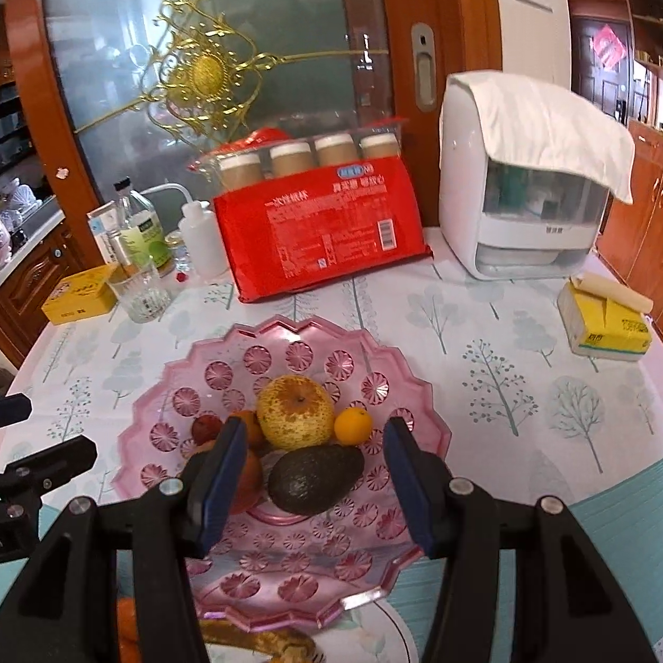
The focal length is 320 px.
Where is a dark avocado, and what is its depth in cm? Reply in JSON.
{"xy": [308, 480], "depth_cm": 22.7}
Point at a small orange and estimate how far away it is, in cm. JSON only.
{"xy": [353, 424], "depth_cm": 26.0}
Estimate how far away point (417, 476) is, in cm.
8.3
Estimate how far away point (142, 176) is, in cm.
51.8
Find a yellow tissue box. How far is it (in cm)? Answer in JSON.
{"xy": [591, 326], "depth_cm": 28.9}
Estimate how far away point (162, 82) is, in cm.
38.3
